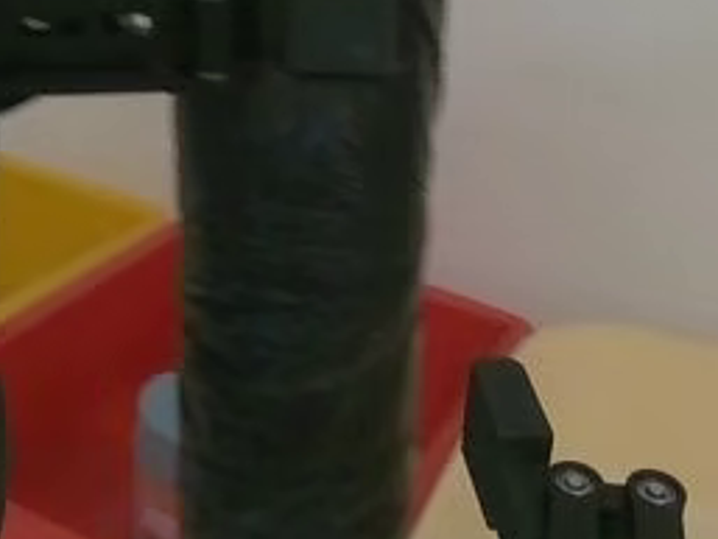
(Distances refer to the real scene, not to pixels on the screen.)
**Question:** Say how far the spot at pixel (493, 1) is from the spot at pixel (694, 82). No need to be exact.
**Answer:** ~9 centimetres.

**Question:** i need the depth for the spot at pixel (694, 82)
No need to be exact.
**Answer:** ~48 centimetres.

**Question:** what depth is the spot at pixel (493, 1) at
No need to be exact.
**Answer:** ~49 centimetres.

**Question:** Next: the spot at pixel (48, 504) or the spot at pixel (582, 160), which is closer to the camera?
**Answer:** The spot at pixel (48, 504).

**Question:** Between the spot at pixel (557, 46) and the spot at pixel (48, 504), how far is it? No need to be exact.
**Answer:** ~29 centimetres.

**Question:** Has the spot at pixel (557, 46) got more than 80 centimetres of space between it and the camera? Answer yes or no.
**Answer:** No.

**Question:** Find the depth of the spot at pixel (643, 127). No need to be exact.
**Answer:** ~49 centimetres.

